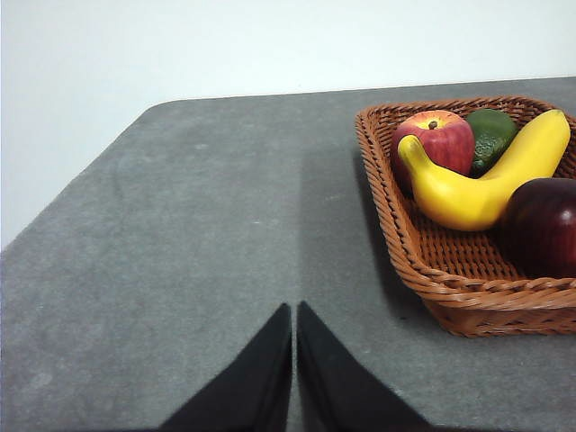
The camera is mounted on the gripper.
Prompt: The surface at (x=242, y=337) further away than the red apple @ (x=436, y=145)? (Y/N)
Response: N

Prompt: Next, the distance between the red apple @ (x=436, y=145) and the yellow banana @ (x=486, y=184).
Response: 5.2 cm

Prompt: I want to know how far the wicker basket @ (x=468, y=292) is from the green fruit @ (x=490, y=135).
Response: 21.2 cm

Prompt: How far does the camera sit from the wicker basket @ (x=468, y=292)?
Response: 20.4 cm

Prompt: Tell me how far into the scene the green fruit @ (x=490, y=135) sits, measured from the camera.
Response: 36.4 cm

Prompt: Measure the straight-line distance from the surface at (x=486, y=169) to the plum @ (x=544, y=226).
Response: 12.8 cm

